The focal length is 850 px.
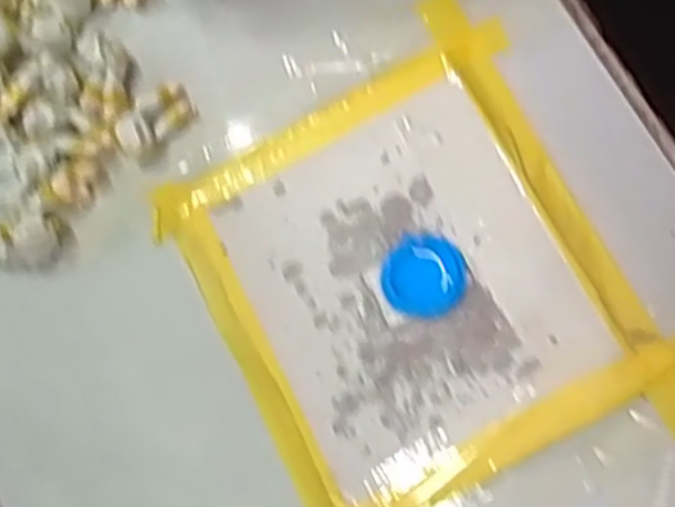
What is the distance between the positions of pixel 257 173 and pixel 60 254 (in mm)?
81

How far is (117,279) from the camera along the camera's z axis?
1.092 feet

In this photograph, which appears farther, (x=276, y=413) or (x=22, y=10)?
(x=22, y=10)

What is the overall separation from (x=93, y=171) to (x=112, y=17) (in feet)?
0.228

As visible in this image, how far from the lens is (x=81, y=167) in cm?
33.6

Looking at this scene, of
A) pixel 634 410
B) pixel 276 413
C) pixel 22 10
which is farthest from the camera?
pixel 22 10

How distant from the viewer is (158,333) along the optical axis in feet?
1.067

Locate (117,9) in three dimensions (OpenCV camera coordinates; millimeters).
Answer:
(-89, -99, 363)

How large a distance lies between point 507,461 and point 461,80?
0.457ft

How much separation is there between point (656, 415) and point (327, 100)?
16.7 cm

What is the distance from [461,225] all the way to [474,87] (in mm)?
52

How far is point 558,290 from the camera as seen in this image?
292mm

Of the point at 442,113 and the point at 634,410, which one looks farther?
the point at 442,113

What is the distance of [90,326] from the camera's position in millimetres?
331

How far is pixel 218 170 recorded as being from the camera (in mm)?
337

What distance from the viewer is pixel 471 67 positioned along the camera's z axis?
0.318m

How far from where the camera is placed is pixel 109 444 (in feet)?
1.046

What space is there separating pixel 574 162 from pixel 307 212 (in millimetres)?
99

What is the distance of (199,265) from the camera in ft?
1.071

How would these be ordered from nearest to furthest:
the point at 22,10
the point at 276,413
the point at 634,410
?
the point at 634,410, the point at 276,413, the point at 22,10

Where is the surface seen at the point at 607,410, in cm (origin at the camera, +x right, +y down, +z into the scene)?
(9.1, 5.3, 27.8)

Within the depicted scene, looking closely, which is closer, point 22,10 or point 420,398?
point 420,398

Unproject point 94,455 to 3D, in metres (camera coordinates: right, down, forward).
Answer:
(-0.087, 0.073, 0.319)
